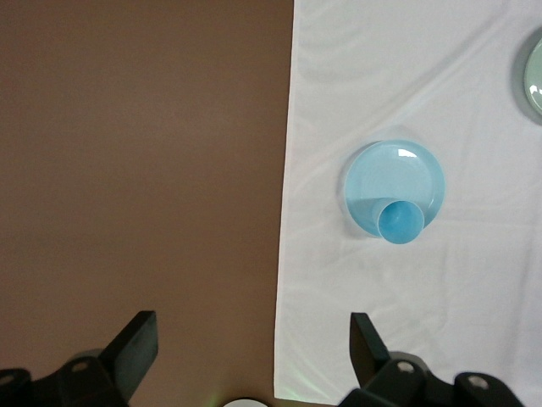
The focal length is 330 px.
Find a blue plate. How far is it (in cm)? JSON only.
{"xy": [398, 173], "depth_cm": 61.3}
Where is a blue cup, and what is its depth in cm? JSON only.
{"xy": [400, 223], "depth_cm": 58.7}
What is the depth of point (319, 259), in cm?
64.6
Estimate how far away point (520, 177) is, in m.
0.611
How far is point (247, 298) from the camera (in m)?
0.664
